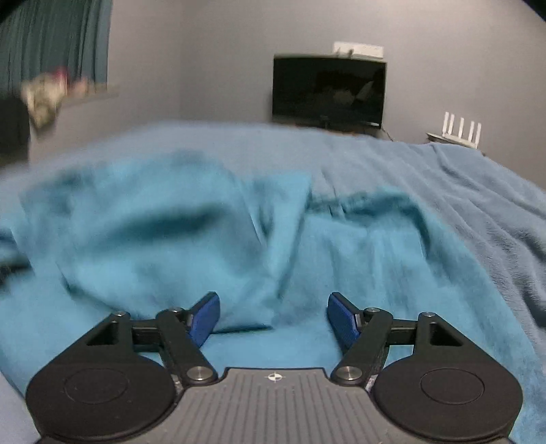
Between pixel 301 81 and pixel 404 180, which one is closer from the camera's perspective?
pixel 404 180

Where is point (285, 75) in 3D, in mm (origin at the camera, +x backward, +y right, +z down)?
(-1543, 96, -1140)

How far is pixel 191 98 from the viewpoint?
7.185 feet

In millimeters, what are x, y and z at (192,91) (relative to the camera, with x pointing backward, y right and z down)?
(-2153, -788, -1439)

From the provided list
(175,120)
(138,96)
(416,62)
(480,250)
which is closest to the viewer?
(480,250)

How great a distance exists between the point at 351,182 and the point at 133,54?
2.435m

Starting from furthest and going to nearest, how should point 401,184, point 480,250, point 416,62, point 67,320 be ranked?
point 416,62 → point 401,184 → point 480,250 → point 67,320

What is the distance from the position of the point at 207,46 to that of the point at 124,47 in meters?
0.810

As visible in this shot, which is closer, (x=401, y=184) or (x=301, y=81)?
(x=401, y=184)

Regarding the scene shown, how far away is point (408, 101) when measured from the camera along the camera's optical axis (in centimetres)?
141.4

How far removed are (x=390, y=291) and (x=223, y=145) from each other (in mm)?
652

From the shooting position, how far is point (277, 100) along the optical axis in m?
1.665

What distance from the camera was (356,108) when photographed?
1478mm

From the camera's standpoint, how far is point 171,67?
2.065 m

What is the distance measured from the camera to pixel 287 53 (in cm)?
164.7

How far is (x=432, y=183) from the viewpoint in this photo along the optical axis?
1.608ft

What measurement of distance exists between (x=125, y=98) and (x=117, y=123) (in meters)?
0.249

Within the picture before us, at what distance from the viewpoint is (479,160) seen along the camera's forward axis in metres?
0.552

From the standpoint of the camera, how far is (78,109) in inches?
55.05

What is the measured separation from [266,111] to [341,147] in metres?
1.495

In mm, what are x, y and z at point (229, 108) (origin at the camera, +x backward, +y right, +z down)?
(-2082, -386, -1159)

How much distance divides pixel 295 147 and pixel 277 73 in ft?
4.145

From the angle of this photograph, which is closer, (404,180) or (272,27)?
(404,180)
